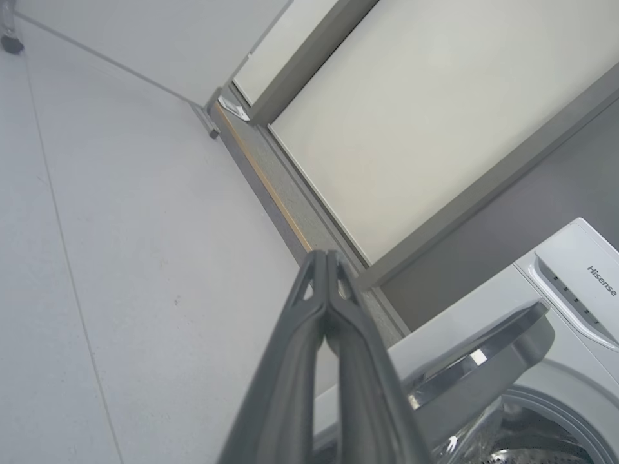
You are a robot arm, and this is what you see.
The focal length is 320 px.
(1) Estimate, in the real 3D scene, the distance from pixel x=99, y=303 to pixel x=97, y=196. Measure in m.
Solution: I'd say 0.398 m.
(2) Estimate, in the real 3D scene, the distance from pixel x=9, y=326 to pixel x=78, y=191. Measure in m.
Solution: I'd say 0.482 m.
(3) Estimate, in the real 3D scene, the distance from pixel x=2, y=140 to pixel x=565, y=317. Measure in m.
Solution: I'd say 1.406 m.
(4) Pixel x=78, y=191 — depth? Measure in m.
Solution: I'd estimate 0.986 m.
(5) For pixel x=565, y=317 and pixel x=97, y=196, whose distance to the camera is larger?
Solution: I think pixel x=97, y=196.
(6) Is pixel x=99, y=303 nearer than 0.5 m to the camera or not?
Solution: No.
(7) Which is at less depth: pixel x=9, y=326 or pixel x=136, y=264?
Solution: That's pixel x=9, y=326.
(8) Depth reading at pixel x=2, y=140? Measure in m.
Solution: I'd say 0.899 m.
